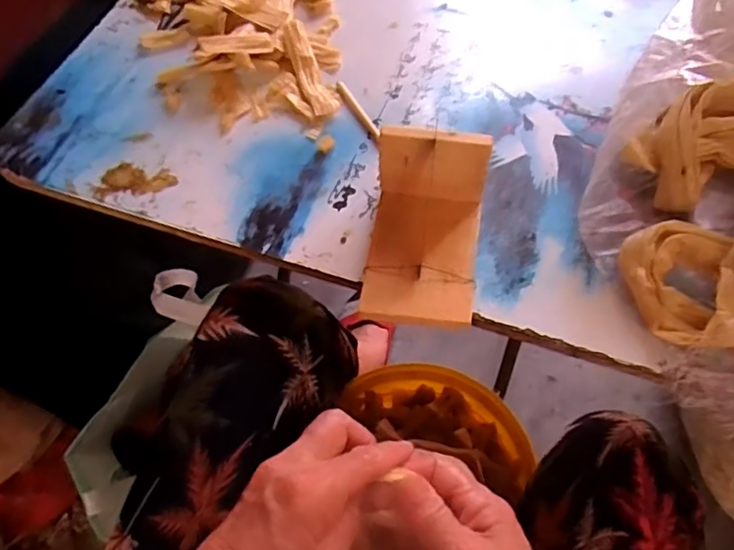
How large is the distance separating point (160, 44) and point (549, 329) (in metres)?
0.394

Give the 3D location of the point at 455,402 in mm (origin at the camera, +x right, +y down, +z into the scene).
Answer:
(97, 139, 630)

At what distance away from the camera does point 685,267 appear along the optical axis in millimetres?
384

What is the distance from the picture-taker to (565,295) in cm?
39.0

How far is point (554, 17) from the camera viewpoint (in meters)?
0.527

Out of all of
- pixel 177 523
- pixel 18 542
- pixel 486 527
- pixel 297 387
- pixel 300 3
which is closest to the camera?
pixel 486 527

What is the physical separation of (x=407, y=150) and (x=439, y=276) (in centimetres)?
8.7

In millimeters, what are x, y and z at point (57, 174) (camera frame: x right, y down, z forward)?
(-225, -74, 447)

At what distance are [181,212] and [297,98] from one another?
131 millimetres

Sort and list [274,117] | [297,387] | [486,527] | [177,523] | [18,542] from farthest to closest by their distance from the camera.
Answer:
[18,542]
[274,117]
[297,387]
[177,523]
[486,527]

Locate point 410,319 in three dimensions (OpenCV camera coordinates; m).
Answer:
(0.028, 0.028, 0.370)

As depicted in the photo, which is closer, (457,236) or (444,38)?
(457,236)

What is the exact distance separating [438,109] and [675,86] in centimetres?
18.0

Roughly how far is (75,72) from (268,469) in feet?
1.245

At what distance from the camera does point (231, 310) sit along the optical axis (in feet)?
1.411

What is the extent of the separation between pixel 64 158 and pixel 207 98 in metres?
0.115

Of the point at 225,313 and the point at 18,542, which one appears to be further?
the point at 18,542

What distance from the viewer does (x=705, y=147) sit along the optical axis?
0.420 metres

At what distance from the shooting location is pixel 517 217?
42.3cm

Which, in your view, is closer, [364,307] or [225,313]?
[364,307]

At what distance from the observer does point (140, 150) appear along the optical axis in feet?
1.509

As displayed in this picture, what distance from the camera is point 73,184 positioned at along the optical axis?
17.47 inches

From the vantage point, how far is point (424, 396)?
0.655 m
